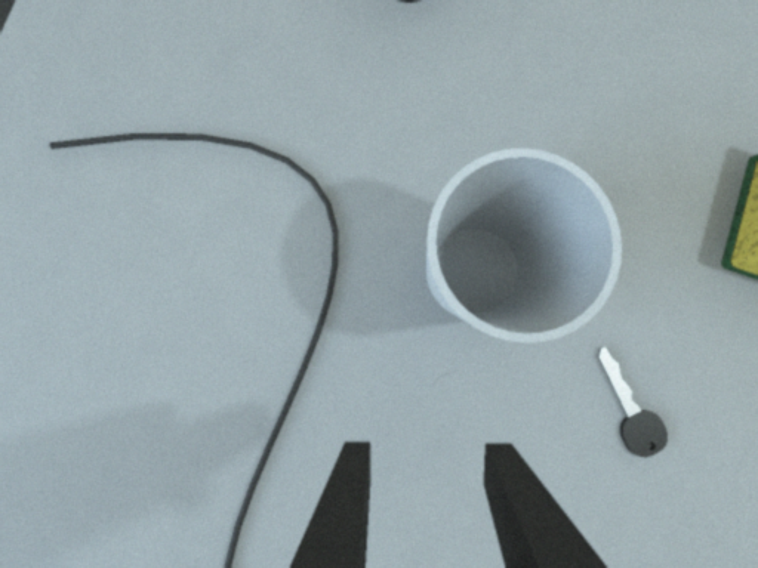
The straight-line distance between the gripper tips and the cup at column 523, row 246 is 126 millimetres.
The straight-line distance between the gripper tips and the key at column 635, row 419 is 147 millimetres.
The straight-line distance between the gripper tips and the surface at column 96, row 0 is 267 millimetres.
